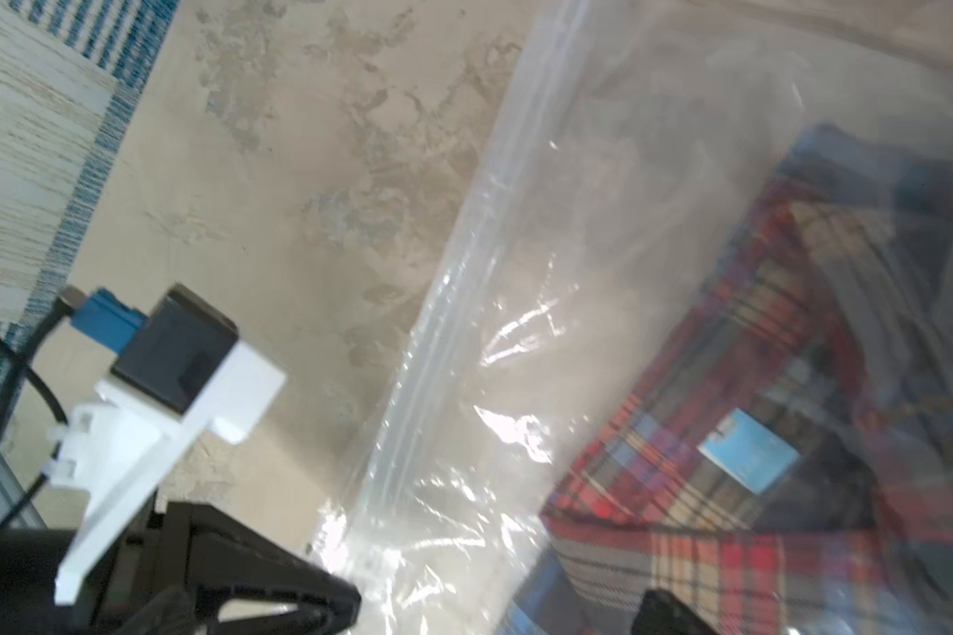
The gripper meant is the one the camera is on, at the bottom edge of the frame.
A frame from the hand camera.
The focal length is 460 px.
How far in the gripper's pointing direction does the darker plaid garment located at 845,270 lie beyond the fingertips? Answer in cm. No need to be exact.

12 centimeters

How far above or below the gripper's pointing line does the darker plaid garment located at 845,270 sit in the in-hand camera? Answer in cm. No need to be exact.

up 4 centimeters

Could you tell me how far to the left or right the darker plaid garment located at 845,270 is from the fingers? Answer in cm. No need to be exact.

right 17 centimeters

